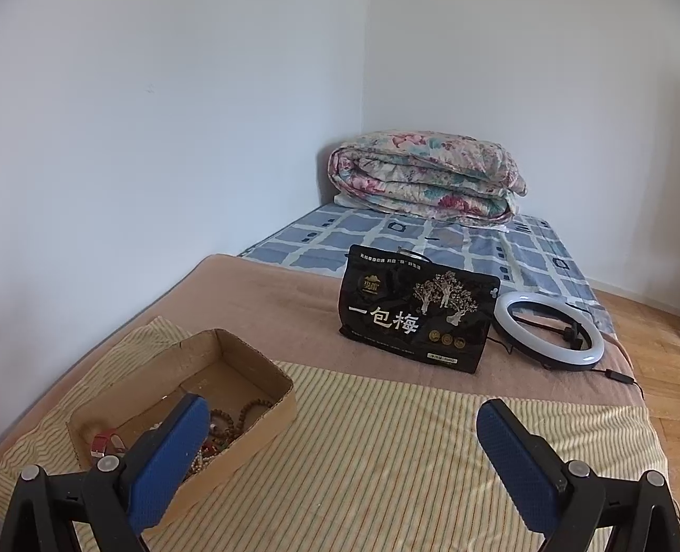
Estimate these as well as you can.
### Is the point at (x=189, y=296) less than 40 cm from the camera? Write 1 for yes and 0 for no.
0

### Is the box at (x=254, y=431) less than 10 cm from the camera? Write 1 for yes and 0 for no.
0

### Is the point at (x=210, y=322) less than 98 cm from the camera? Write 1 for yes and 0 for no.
1

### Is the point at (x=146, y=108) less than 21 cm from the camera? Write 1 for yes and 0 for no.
0

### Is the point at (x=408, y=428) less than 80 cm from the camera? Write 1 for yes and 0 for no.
1

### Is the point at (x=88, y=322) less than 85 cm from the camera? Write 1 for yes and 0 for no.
1

